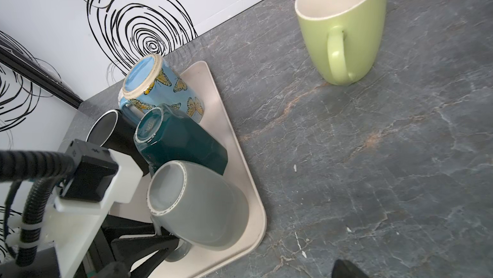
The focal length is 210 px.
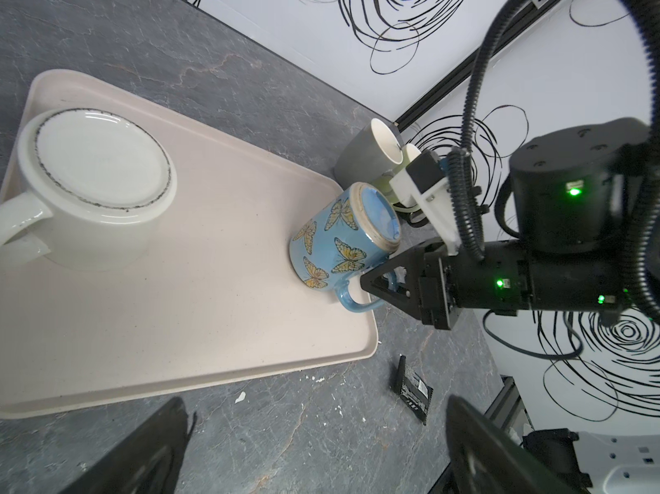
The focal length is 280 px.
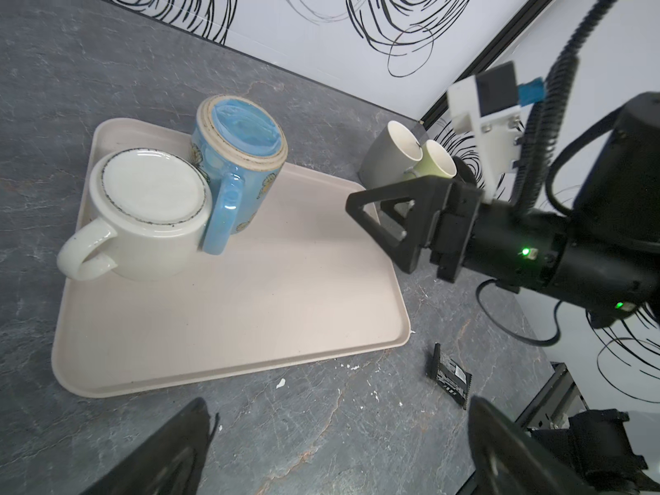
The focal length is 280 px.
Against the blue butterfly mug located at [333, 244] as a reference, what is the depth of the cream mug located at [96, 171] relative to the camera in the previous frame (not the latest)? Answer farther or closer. closer
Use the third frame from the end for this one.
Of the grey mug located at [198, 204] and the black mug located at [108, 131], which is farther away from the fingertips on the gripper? the black mug
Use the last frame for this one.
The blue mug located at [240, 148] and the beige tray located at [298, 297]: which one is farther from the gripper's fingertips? the beige tray
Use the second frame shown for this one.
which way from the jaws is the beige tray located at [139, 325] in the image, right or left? left
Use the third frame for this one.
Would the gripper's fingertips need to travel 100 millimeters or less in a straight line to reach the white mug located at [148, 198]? no
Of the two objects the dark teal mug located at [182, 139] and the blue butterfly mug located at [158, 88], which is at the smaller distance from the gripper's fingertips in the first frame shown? the dark teal mug
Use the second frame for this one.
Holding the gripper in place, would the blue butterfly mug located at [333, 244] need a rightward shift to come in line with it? no
